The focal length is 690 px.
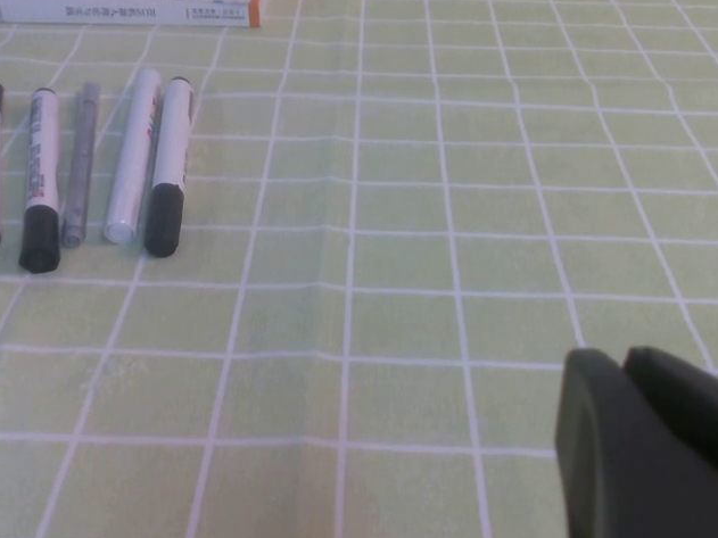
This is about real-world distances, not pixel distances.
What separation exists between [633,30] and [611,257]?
0.252 m

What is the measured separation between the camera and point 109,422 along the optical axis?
0.815ft

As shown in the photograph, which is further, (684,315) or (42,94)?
(42,94)

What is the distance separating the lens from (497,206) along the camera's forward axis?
13.52 inches

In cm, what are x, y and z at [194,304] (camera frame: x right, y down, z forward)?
(-7.0, 1.5, 29.2)

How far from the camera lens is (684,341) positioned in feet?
0.920

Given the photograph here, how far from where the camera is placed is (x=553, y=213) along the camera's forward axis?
0.340 m

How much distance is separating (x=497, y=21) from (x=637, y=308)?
0.936ft

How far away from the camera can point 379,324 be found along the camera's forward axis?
0.285 meters

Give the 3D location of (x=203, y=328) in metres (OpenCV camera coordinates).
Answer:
(-0.064, 0.024, 0.282)

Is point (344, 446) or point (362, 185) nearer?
point (344, 446)

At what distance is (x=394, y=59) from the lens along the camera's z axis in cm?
45.5

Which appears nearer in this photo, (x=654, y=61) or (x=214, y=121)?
(x=214, y=121)

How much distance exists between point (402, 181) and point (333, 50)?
0.497ft

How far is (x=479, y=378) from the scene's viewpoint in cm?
26.5

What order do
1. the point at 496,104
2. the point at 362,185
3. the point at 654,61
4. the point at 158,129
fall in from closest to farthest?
1. the point at 362,185
2. the point at 158,129
3. the point at 496,104
4. the point at 654,61

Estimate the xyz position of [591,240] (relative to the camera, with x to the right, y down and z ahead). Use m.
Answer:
(0.109, -0.013, 0.325)

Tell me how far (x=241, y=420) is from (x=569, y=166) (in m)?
0.224

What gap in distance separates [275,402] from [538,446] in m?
0.096

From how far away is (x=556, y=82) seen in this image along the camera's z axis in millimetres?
436

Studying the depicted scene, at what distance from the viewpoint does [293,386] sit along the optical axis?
10.29 inches

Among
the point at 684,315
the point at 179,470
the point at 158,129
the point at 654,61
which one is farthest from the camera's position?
the point at 654,61

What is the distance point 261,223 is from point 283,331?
0.071m
